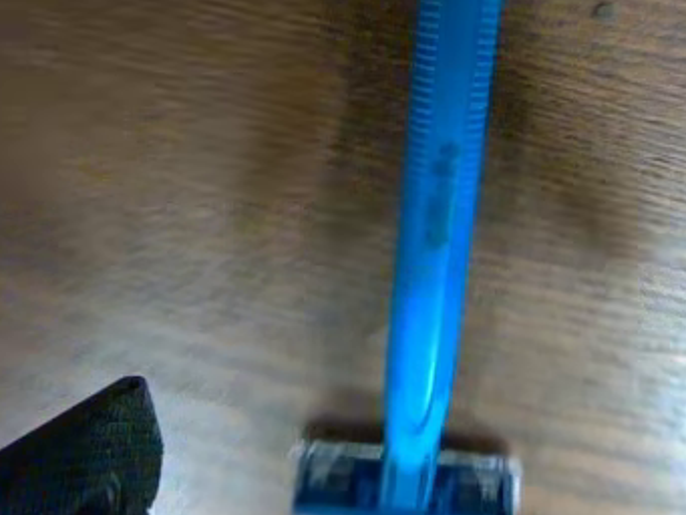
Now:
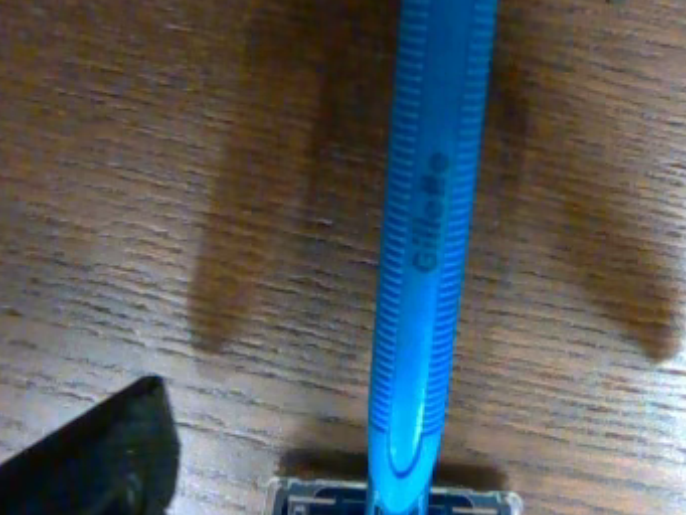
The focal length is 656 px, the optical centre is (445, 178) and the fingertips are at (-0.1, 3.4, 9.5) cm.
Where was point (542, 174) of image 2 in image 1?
[538, 166]
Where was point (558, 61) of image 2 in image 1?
[551, 67]
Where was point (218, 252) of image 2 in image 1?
[247, 235]
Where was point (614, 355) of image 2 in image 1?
[605, 332]
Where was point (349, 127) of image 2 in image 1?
[370, 124]
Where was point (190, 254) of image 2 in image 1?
[223, 237]
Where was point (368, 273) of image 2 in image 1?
[387, 257]
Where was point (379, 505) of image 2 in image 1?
[393, 464]
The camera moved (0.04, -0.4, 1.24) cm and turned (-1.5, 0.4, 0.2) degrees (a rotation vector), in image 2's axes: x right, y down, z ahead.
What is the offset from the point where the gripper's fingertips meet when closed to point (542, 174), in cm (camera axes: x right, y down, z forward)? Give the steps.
Match in image 1: (538, 166)
Lens distortion: small
Without the rotation = (538, 166) rotated by (1.5, -0.4, -0.2) degrees = (533, 149)
Disparity in y = 149 - 174 = -25 px
Pixels from centre = 149 - 178 = -29 px
Depth = (focal length * move down - pixels from centre * move ahead) / disparity = (656 * (-0.4) - (-29) * 1.24) / (-25) = (-262.4 - (-35.96)) / (-25) = -226.44 / (-25) = 9.1 cm
Right of the camera = (x - centre x) * depth / focal length = (542 - 445) * 9.1 / 656 = 1.3 cm
Down from the camera = (y - centre y) * depth / focal length = (174 - 178) * 9.1 / 656 = -0.1 cm
Offset = (right, down, depth) - fingertips = (1.3, -0.1, 9.1) - (-0.1, 3.4, 9.5) = (1.4, -3.5, -0.4) cm
Between the fingers? no
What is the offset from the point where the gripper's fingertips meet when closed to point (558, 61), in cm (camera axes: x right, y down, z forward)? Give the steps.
Match in image 1: (551, 67)
Lens distortion: small
Without the rotation = (551, 67) rotated by (1.5, -0.4, -0.2) degrees = (546, 49)
Disparity in x = 546 - 558 = -12 px
Pixels from centre = 546 - 445 = 101 px
Depth = (focal length * move right - pixels from centre * move ahead) / disparity = (656 * 0.04 - 101 * 1.24) / (-12) = (26.24 - 125.24) / (-12) = -99 / (-12) = 8.2 cm
Right of the camera = (x - centre x) * depth / focal length = (558 - 445) * 8.2 / 656 = 1.4 cm
Down from the camera = (y - centre y) * depth / focal length = (61 - 178) * 8.2 / 656 = -1.5 cm
Offset = (right, down, depth) - fingertips = (1.4, -1.5, 8.2) - (-0.1, 3.4, 9.5) = (1.5, -4.9, -1.3) cm
Between the fingers? no
